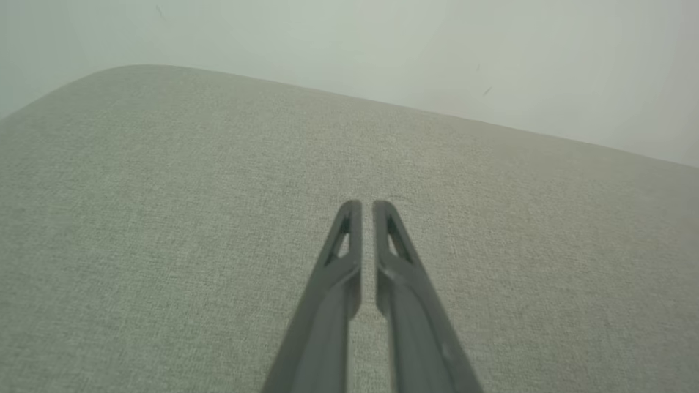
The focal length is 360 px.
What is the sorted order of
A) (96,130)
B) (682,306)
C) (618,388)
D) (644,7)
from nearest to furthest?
(618,388) < (682,306) < (96,130) < (644,7)

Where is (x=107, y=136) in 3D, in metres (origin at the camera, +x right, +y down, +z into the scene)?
(-0.207, -0.052, 0.302)

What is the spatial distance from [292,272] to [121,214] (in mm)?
121

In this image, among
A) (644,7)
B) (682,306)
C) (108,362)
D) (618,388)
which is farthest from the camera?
(644,7)

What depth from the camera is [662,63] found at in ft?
2.07

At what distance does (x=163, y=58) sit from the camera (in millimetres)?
643

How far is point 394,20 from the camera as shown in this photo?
606 millimetres

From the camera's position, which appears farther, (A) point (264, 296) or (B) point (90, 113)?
(B) point (90, 113)

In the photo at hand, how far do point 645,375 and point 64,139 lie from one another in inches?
17.88

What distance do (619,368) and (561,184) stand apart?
19.5 centimetres

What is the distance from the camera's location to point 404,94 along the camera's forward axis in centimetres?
67.4

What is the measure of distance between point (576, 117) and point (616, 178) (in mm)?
354

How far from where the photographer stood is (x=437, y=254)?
0.24 meters

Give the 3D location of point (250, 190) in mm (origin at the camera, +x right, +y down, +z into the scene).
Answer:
(-73, -5, 265)

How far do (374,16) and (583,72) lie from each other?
401 millimetres

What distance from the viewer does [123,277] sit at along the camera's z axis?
19.8cm

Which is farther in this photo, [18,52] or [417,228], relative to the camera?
[18,52]

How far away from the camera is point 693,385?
204mm

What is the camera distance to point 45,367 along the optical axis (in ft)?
0.52

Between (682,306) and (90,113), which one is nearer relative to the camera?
(682,306)

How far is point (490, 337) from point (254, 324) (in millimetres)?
136

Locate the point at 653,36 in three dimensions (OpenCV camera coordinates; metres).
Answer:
(0.542, -0.286, 0.607)

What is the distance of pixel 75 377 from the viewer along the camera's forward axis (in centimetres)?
15.7
